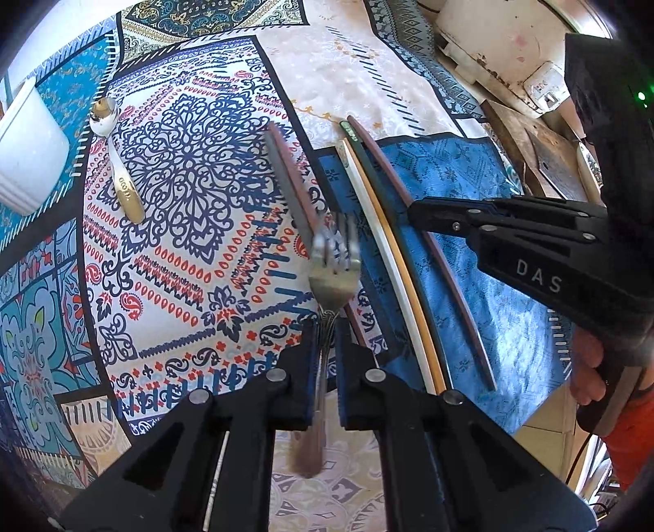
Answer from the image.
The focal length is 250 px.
For this image, determine the depth of the point at (380, 82). A rough figure will do.
Roughly 19 centimeters from the viewpoint.

How far back from the lens is the point at (295, 478)? A rough figure will do.
10 centimeters, roughly.

distance camera the point at (385, 317)
A rough figure will do.
It's about 14 centimeters away.

Using depth, how far is the point at (230, 219) from the point at (146, 302)? A rough figure will do.
Close to 7 centimeters.

